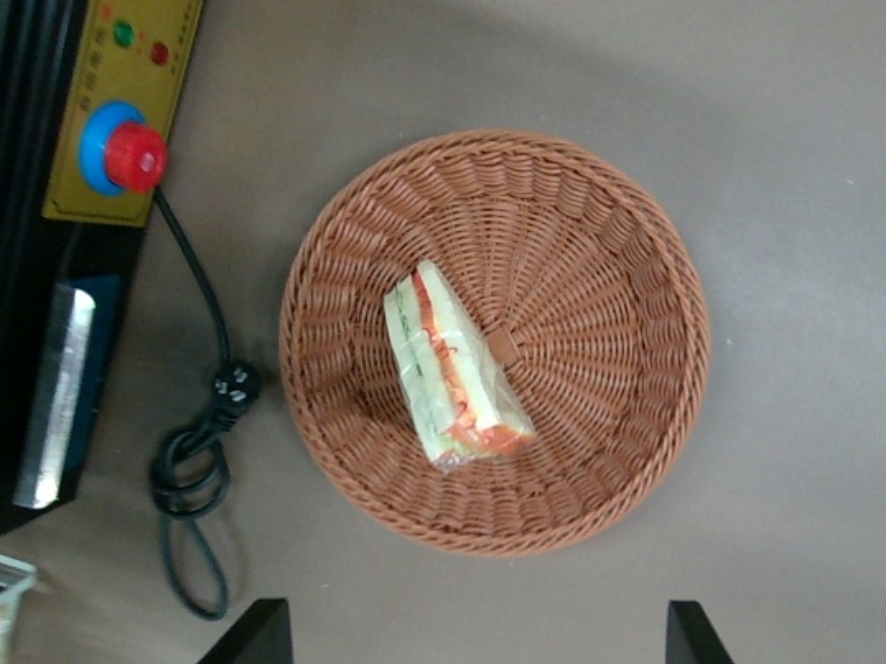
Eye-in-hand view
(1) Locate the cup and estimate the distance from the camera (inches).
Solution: No cup in view
(2) Do you have the basket in sight? Yes or no?
Solution: Yes
(3) What about the single sandwich @ (448, 371), within 4 in of the jaw tips? Yes or no?
Solution: No
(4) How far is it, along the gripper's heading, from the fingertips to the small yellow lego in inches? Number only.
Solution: Not found
